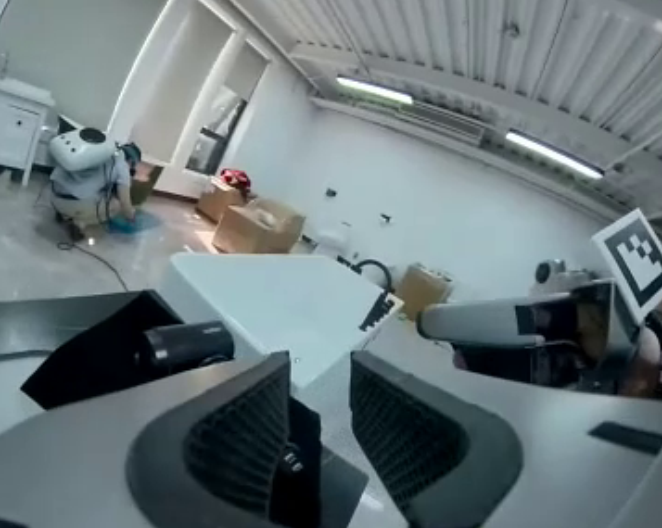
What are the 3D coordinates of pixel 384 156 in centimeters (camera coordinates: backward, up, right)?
(-457.4, 186.0, 95.4)

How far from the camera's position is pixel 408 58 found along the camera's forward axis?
2769mm

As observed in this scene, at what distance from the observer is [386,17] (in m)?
2.17

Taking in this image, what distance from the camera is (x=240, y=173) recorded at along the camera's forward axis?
12.256ft

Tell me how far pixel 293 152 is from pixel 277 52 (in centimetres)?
192.6

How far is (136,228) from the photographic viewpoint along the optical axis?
2.29 meters

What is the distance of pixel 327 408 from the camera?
1.55 m

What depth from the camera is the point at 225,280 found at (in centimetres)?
117.2

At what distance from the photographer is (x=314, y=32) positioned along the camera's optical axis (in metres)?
3.01

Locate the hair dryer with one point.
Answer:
(186, 343)

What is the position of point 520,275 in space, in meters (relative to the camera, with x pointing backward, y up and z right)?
(-3.829, -0.242, 2.858)

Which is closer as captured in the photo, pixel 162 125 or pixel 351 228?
pixel 162 125

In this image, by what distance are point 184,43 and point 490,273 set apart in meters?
5.37

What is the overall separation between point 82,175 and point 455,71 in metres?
3.71

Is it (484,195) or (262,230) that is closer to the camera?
(262,230)

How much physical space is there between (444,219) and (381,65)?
8.224 feet

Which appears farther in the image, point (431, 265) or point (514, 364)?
point (431, 265)

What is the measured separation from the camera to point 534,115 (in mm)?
2336
